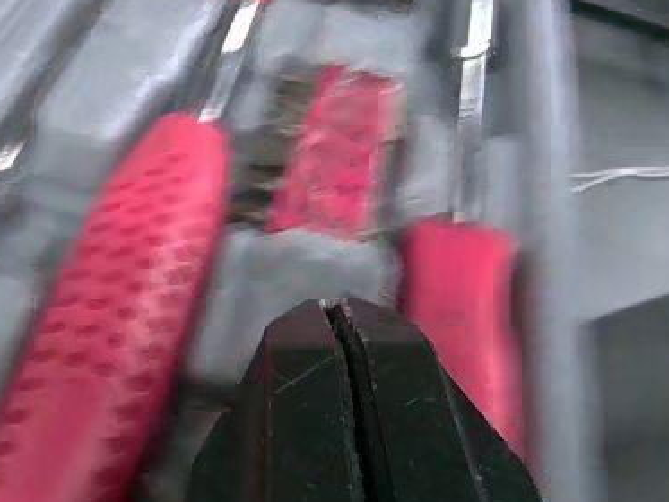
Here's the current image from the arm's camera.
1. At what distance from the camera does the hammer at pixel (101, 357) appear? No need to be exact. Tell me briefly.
In camera coordinates, the hammer at pixel (101, 357) has a depth of 9 centimeters.
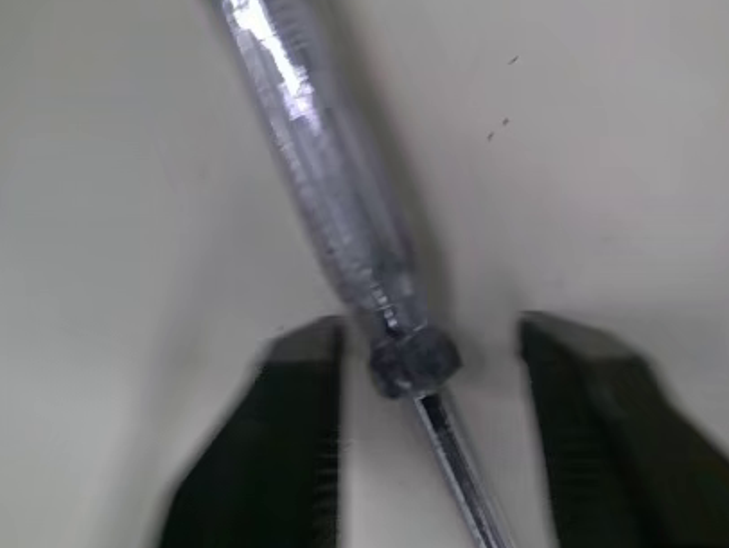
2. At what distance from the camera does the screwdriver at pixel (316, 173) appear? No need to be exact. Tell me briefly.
In camera coordinates, the screwdriver at pixel (316, 173) has a depth of 9 centimeters.
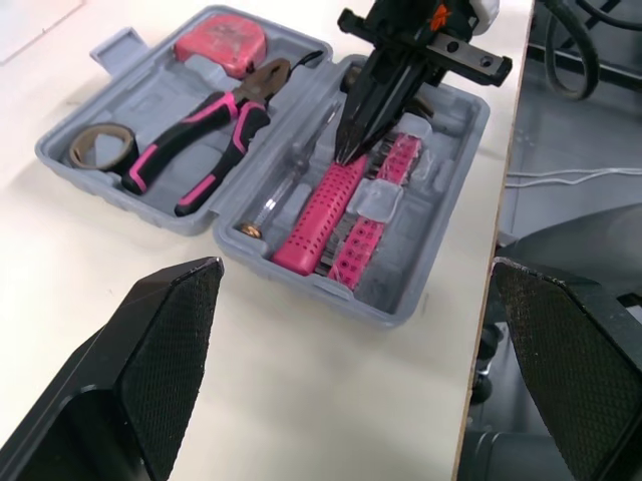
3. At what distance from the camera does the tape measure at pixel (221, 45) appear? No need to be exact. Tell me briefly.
In camera coordinates, the tape measure at pixel (221, 45) has a depth of 30 centimeters.
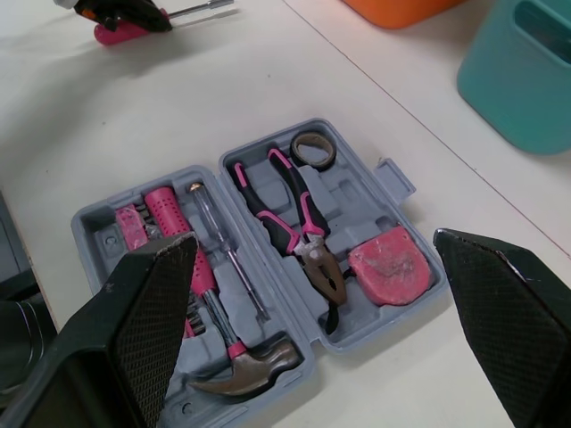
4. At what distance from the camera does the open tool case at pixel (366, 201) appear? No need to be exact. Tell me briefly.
In camera coordinates, the open tool case at pixel (366, 201) has a depth of 31 centimeters.
